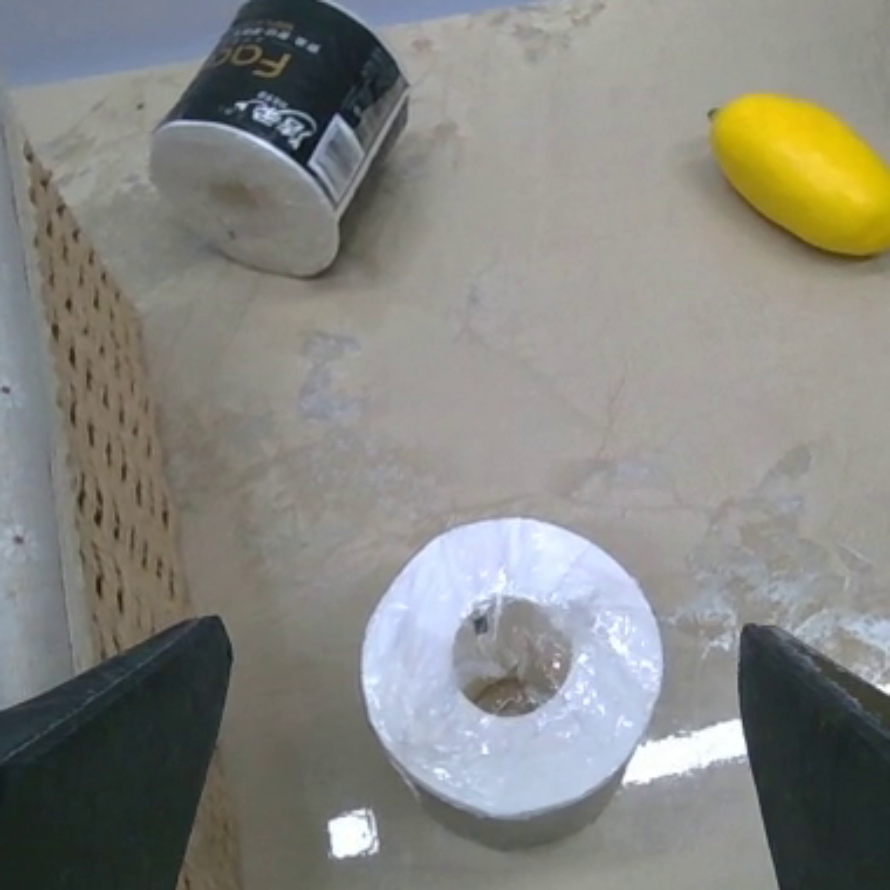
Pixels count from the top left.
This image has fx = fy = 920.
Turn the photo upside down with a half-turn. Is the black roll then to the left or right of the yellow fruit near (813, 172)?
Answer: Right
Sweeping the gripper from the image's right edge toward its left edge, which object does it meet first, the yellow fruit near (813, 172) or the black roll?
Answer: The yellow fruit
